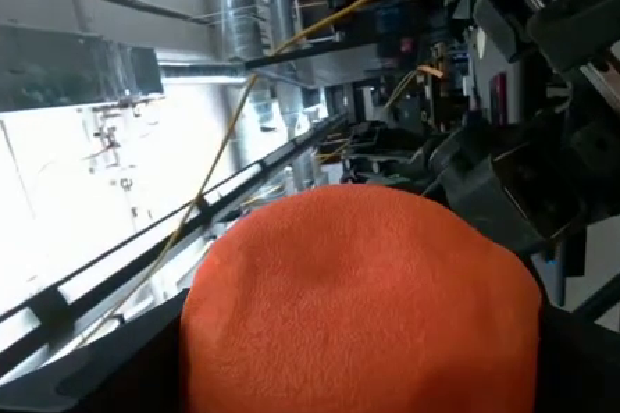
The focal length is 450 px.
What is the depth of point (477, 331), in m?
0.073
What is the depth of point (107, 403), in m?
0.064
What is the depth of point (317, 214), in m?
0.086
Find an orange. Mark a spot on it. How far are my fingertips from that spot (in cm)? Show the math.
Where the fingertips would meet: pixel (355, 304), depth ≈ 10.9 cm
Orange: pixel (356, 328), depth ≈ 7.3 cm
Forward = object depth - fingertip depth = 7.3 - 10.9 = -3.6 cm
Right of the fingertips ≈ -0.3 cm
Down from the fingertips ≈ -0.2 cm
Total distance = sqrt(forward^2 + right^2 + down^2) = sqrt((-3.6)^2 + (-0.3)^2 + (-0.2)^2) = 3.6 cm
